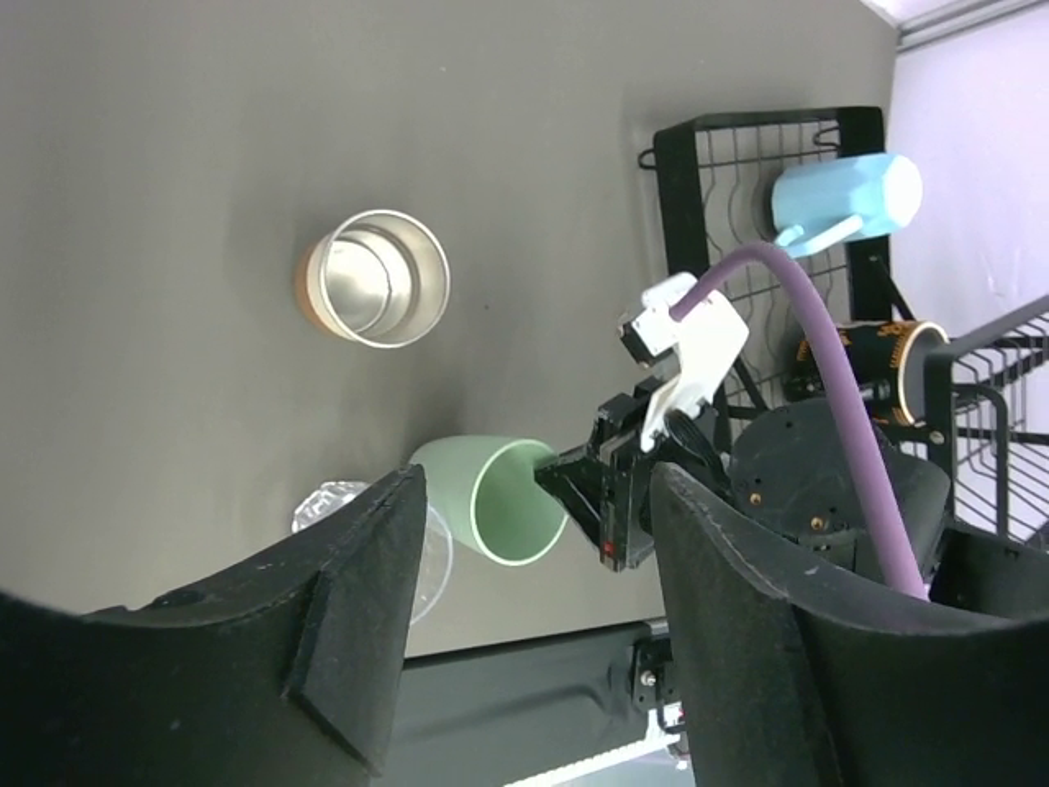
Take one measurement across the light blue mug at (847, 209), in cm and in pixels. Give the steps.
True size ≈ 7.9 cm
Edge pixels: (837, 159), (853, 240)
Size in the image = sqrt((853 - 837)^2 + (240 - 159)^2) = 83 px
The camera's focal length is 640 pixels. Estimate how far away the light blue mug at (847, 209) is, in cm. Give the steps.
Depth = focal length * true size / size in the image = 640 * 7.9 / 83 = 60.9 cm
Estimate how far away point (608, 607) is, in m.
0.59
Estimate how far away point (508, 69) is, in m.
0.48
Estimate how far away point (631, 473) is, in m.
0.31
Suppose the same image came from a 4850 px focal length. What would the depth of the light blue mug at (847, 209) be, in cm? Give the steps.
Depth = focal length * true size / size in the image = 4850 * 7.9 / 83 = 461.6 cm
